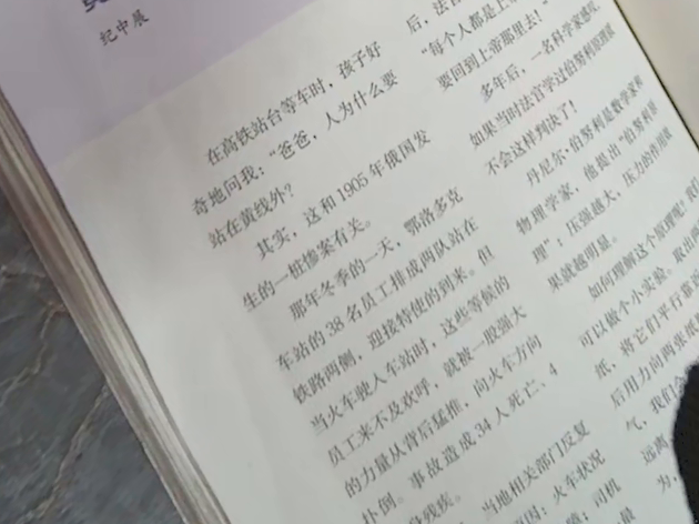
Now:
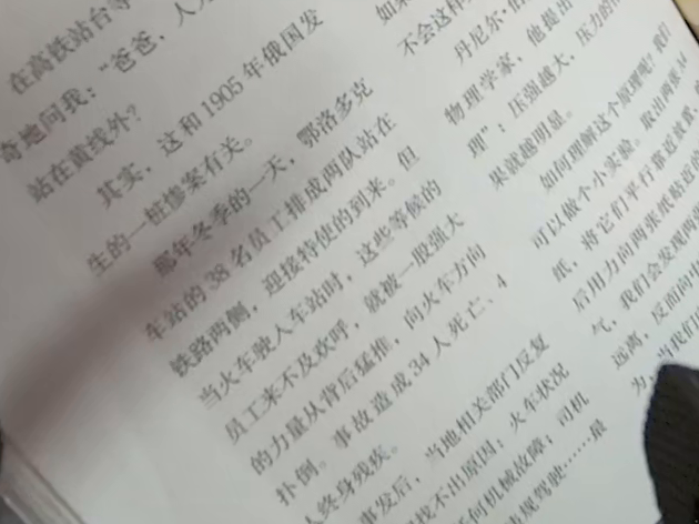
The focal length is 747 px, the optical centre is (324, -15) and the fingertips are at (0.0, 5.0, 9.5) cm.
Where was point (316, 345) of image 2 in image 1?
[404, 396]
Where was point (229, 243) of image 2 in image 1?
[346, 301]
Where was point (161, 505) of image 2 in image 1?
[275, 506]
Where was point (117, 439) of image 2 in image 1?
[248, 442]
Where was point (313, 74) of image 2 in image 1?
[419, 180]
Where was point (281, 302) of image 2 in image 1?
[380, 356]
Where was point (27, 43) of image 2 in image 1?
[222, 129]
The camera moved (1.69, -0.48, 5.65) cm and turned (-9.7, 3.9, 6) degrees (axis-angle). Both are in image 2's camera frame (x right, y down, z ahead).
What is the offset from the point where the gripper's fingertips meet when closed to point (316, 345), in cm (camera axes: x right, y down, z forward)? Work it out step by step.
Same point in image 1: (404, 396)
Lens distortion: small
Without the rotation = (404, 396) rotated by (9.7, -3.9, -6) degrees = (382, 235)
Shift in y = 235 - 345 = -110 px
Pixels from centre = 235 - (-15) = 250 px
Depth = (focal length · move down - pixels from centre · move ahead) / shift = (747 · (-0.48) - 250 · 5.65) / (-110) = (-358.56 - 1412.5) / (-110) = -1771.06 / (-110) = 16.1 cm
Right of the camera ≈ -0.2 cm
Down from the camera ≈ 7.3 cm
Offset = (right, down, depth) - fingertips = (-0.2, 7.3, 16.1) - (0.0, 5.0, 9.5) = (-0.2, 2.3, 6.6) cm
Between the fingers? no
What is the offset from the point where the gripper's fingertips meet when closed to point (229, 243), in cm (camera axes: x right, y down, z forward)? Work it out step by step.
Same point in image 1: (346, 301)
Lens distortion: small
Without the rotation = (346, 301) rotated by (9.7, -3.9, -6) degrees = (320, 159)
Shift in x = 320 - 229 = 91 px
Pixels from centre = 320 - 324 = -4 px
Depth = (focal length · move right - pixels from centre · move ahead) / shift = (747 · 1.69 - (-4) · 5.65) / 91 = (1262.43 - (-22.6)) / 91 = 1285.03 / 91 = 14.1 cm
Right of the camera ≈ -1.8 cm
Down from the camera ≈ 4.6 cm
Offset = (right, down, depth) - fingertips = (-1.8, 4.6, 14.1) - (0.0, 5.0, 9.5) = (-1.8, -0.4, 4.6) cm
Between the fingers? no
